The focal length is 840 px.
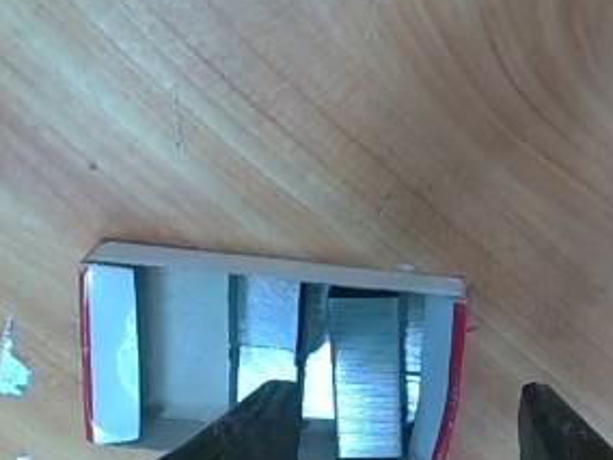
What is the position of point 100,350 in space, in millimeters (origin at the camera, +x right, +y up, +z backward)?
(-36, -22, -157)

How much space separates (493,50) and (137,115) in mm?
61

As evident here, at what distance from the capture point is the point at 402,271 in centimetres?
15.4

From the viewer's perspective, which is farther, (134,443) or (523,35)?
(134,443)

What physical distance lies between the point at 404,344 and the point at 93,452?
7.0 centimetres

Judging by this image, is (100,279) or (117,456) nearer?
(100,279)

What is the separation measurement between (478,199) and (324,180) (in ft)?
0.090

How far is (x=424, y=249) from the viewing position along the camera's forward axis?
6.00 inches

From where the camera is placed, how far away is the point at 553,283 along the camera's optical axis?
15.2 cm

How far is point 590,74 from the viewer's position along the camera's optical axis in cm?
13.8

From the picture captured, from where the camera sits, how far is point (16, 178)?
15.8 cm

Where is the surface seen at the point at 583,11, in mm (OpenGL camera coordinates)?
(45, 36, -135)

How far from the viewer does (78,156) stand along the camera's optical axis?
15.5cm

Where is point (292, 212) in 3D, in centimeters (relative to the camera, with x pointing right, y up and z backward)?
(-0.2, 0.3, -15.4)

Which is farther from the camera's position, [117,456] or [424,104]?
[117,456]

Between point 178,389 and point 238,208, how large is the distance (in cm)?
3.7

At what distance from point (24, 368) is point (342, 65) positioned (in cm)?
8.6

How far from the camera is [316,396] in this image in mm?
163

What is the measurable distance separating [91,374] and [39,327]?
0.017 meters

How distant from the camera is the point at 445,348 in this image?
150mm

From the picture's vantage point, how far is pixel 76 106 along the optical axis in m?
0.152
